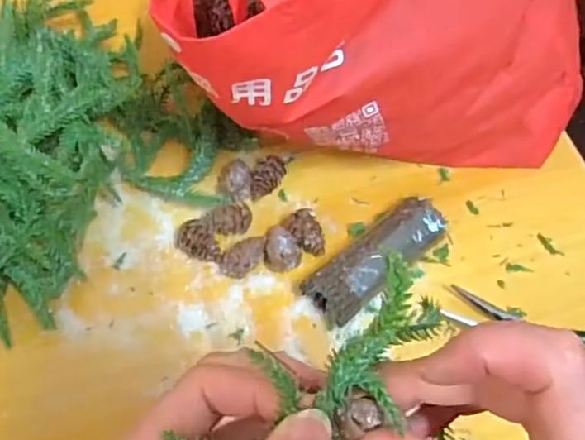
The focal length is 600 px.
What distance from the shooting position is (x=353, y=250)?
0.412 meters

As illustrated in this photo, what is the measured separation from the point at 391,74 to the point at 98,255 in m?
0.241

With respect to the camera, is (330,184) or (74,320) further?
(330,184)

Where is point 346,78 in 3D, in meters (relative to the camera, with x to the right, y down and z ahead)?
(0.032, -0.084, 0.357)

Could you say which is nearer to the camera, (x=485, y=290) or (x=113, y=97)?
(x=485, y=290)

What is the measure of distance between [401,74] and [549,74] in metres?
0.129

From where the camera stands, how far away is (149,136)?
48.2 centimetres

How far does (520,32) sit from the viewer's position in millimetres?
403

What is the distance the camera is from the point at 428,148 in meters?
0.433

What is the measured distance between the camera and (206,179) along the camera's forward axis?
0.472 m

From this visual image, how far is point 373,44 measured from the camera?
1.156 ft

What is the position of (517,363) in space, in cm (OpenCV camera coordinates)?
(5.9, 3.7, 15.8)

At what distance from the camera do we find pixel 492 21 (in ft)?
1.249

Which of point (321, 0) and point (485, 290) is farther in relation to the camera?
point (485, 290)

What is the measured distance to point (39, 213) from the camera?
41.3 cm

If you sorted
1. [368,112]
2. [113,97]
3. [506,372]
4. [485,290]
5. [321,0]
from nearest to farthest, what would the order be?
[506,372] → [321,0] → [368,112] → [485,290] → [113,97]

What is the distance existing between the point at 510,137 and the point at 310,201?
15.5 cm

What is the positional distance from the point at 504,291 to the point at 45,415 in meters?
0.318

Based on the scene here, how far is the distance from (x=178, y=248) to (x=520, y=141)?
0.265m

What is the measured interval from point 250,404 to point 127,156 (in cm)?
32.2

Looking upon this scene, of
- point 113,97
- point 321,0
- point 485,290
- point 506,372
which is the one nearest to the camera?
point 506,372

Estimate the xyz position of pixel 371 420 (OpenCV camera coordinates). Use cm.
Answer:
(2.6, 6.5, 19.7)

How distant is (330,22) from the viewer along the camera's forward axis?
0.299 meters
